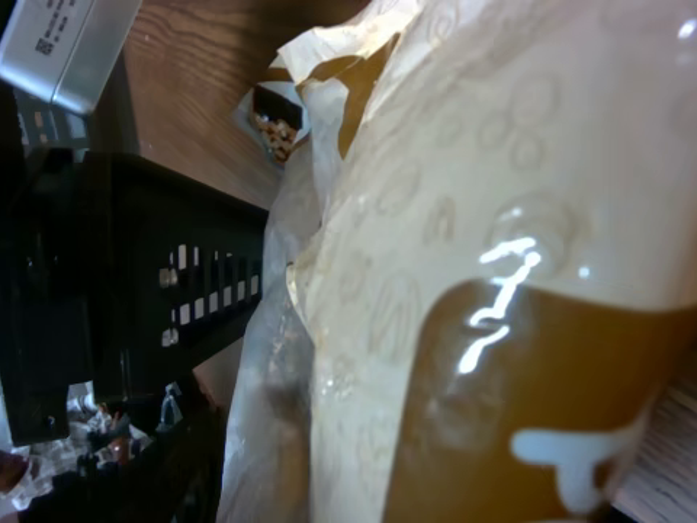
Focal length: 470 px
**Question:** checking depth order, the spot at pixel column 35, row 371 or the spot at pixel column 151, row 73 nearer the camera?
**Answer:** spot at pixel column 35, row 371

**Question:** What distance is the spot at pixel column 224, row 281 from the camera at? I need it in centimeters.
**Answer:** 16.0

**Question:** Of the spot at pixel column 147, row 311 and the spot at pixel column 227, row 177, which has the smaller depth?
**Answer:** spot at pixel column 147, row 311

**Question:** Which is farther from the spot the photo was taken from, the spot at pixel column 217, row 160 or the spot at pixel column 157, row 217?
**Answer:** spot at pixel column 217, row 160

